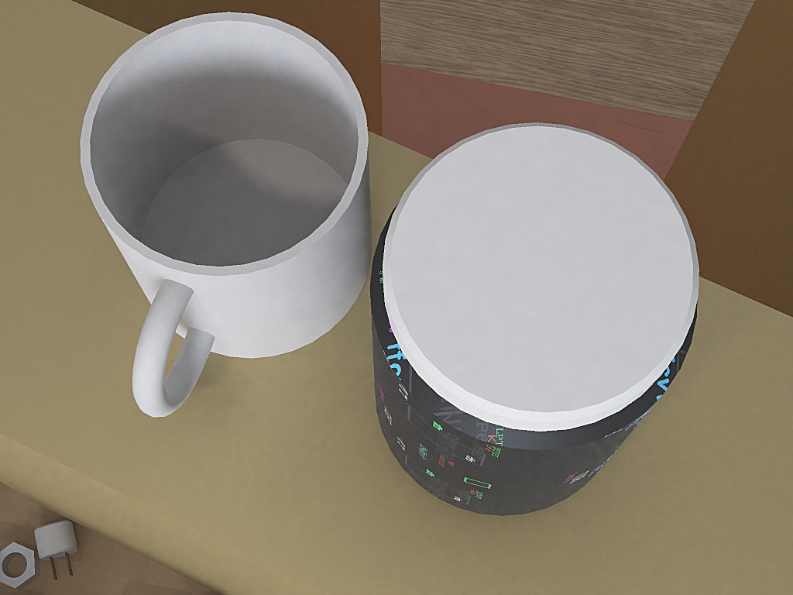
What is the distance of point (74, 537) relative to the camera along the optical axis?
1.071m

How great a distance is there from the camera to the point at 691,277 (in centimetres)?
34.0

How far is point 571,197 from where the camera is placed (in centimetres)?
34.7

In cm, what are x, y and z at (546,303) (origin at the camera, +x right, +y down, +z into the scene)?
(3.8, 0.1, 33.8)

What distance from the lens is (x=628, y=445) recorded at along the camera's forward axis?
47.2cm

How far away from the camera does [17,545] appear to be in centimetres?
106.3

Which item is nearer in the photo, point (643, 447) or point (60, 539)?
point (643, 447)

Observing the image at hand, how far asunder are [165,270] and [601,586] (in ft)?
0.613

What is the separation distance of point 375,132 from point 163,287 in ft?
2.238

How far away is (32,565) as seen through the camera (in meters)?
1.058

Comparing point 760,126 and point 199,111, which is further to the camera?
point 760,126

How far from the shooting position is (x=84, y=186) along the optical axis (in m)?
0.501

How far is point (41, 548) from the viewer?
105.6 cm

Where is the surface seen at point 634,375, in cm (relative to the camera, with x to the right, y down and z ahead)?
(6.0, 2.0, 33.2)

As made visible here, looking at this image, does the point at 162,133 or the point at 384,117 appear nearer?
the point at 162,133

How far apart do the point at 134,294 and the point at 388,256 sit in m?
0.174
